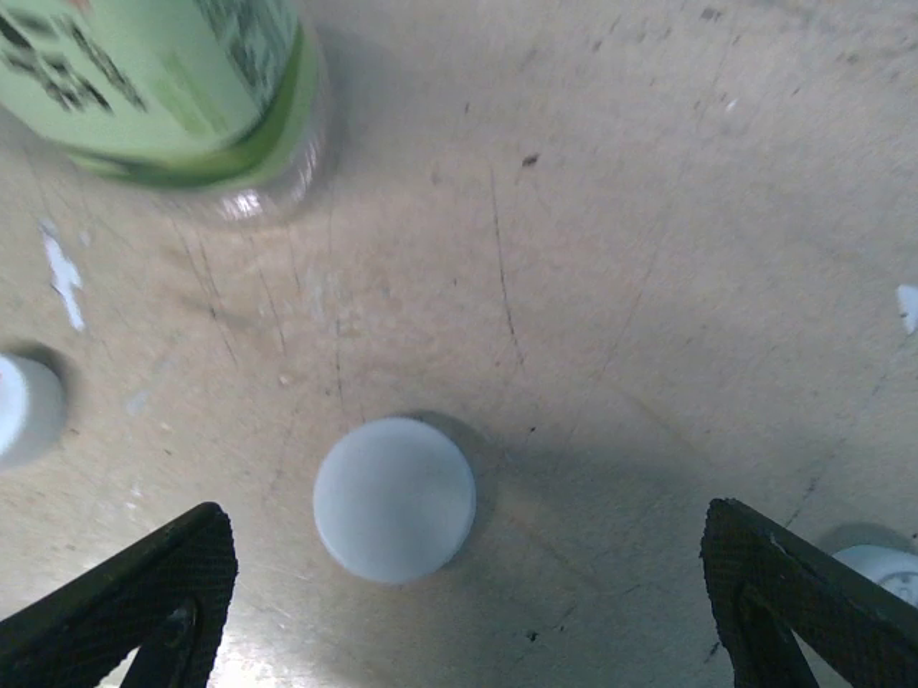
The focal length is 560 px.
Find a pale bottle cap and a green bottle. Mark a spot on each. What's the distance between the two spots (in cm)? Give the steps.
Pale bottle cap: pixel (396, 498), depth ≈ 13.9 cm
Green bottle: pixel (157, 79), depth ≈ 10.3 cm
Difference in the image plane ≈ 9.7 cm
Depth difference = 13.9 − 10.3 = 3.6 cm
Straight-line distance = √(difference in the image plane² + depth difference²) = √(9.7² + 3.6²) = 10.3 cm
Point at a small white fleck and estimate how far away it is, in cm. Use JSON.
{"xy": [62, 275], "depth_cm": 16.6}
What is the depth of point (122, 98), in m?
0.10
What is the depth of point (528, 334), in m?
0.16
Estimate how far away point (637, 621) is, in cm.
13.7
